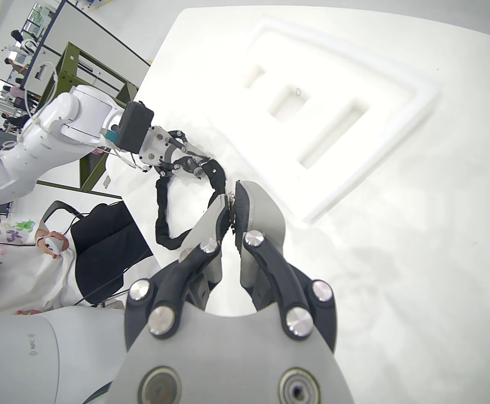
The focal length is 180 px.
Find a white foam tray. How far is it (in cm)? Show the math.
Position in the image: (312, 108)
Edges: (248, 162), (363, 48)
Span in pixels = sqrt((363 - 248)^2 + (162 - 48)^2) = 162 px
Real span ≈ 22.3 cm
Distance = focal length * real span / span in pixels = 180 * 22.3 / 162 = 24.8 cm
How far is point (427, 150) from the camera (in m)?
0.196
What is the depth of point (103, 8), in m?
2.522
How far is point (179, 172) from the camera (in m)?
0.372
